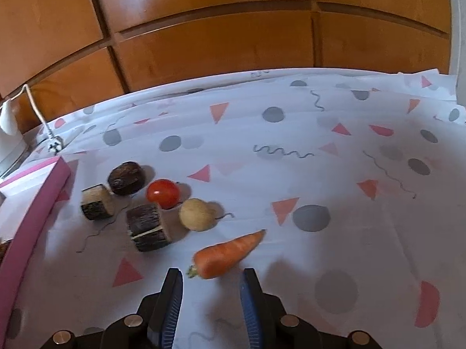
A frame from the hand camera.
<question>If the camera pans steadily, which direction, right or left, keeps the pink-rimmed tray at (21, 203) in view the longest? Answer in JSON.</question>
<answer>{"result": "left"}</answer>
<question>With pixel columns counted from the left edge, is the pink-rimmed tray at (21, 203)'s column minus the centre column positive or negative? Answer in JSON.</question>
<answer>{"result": "negative"}</answer>
